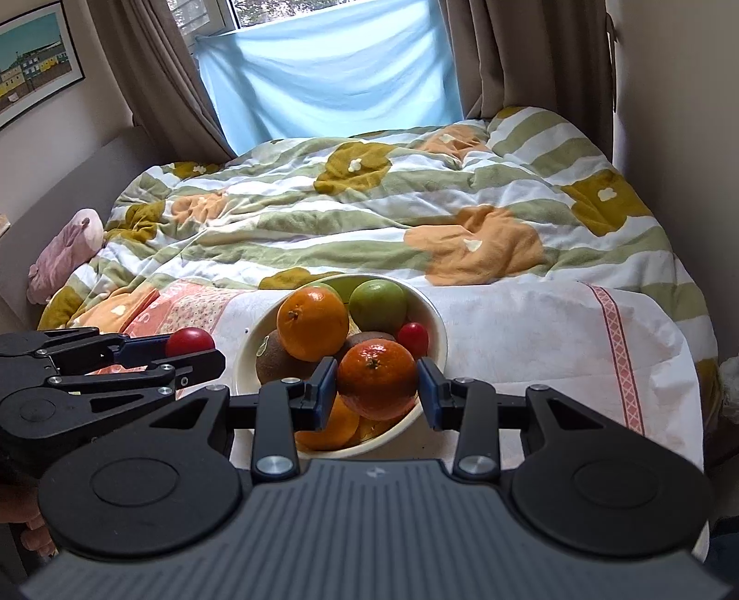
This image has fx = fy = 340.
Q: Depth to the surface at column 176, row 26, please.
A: around 103.3 cm
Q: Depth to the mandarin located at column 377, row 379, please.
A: around 12.6 cm
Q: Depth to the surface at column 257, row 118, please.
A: around 148.4 cm
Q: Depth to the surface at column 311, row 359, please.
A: around 27.4 cm
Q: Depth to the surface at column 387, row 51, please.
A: around 120.0 cm
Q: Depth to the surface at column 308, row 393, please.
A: around 10.4 cm
